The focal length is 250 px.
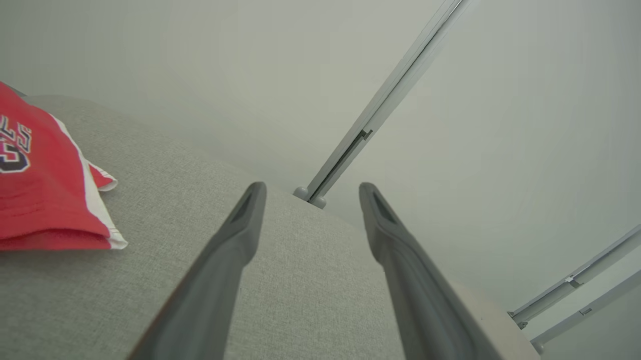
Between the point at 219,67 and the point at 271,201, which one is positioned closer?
the point at 271,201

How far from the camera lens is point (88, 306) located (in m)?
0.16

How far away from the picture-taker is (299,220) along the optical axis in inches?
15.62

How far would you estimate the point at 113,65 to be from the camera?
59.8 centimetres

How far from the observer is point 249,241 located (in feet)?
0.27

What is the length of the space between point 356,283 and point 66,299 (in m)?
0.30

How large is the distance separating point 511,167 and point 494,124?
16.6 cm

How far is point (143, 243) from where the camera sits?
0.22 meters

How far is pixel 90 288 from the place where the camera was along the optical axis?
0.570ft

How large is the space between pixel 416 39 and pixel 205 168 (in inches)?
22.23

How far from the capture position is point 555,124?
685 mm

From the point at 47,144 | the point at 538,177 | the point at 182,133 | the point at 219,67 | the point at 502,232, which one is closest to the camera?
the point at 47,144

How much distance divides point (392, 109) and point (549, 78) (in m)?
0.42

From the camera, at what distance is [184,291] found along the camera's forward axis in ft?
0.20

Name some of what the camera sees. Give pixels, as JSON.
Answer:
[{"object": "jersey", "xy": [39, 190]}]

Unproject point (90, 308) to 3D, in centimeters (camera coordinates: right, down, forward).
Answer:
(-16.3, 9.5, 16.5)

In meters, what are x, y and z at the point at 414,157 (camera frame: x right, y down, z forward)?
(0.278, -0.049, 0.732)

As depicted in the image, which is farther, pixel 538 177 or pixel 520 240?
pixel 520 240
